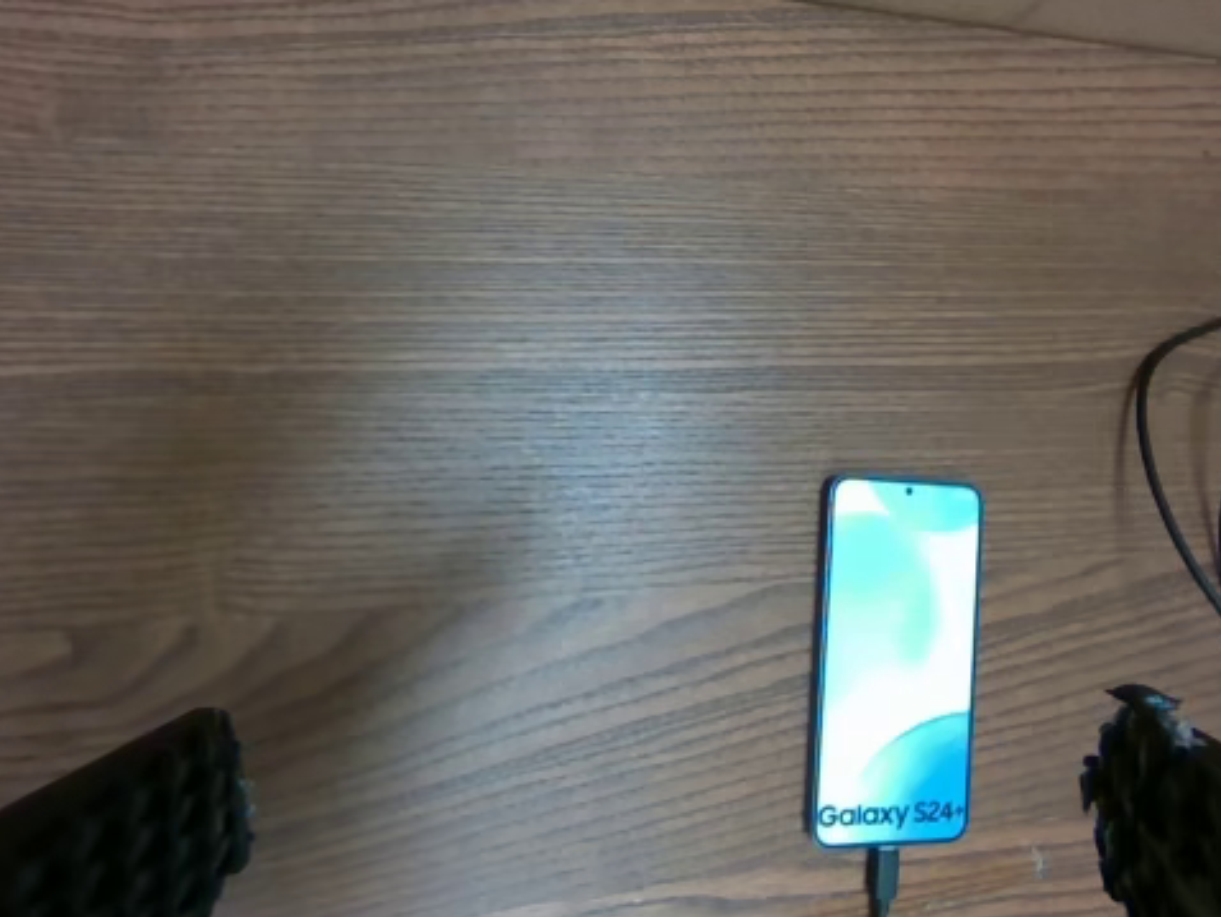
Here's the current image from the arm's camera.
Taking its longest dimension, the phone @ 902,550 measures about 0.16 metres.
